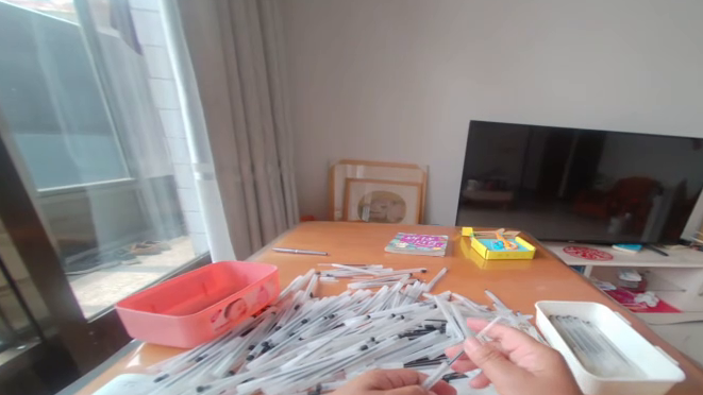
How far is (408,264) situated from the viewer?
82.4cm

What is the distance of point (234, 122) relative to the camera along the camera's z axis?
3.990 ft

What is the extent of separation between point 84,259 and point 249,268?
305.8 centimetres

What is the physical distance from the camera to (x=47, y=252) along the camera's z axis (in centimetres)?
89.9

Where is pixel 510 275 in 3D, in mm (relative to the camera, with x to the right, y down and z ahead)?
(381, 246, 738)

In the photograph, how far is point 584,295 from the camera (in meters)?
0.590

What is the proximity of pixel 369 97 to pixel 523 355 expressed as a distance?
151.0 centimetres

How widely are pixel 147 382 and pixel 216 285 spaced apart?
0.859 ft

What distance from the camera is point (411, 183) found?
180.2 cm

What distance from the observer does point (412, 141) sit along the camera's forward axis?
5.544 ft

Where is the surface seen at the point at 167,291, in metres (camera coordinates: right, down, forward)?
(-0.286, 0.205, 0.605)

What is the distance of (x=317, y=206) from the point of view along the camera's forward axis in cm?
202.4

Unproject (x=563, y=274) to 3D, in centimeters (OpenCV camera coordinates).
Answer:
(52.1, 24.6, 72.3)

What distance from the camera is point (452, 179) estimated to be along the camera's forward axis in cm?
159.8

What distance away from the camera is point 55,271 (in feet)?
2.981

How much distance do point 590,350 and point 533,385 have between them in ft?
0.906
